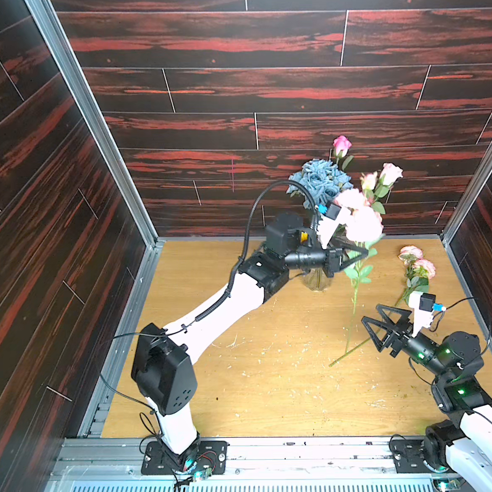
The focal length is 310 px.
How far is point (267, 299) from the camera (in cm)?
60.2
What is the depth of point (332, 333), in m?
0.961
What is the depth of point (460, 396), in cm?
58.2
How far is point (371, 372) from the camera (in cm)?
88.9
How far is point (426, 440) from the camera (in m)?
0.677
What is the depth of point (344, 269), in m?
0.667
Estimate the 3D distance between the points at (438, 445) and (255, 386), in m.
0.464
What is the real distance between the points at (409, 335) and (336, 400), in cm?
32.8
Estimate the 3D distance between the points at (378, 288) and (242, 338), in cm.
50.4
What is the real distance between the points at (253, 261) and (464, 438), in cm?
57.2
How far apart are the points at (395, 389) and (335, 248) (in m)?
0.503
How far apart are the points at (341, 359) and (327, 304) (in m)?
0.194
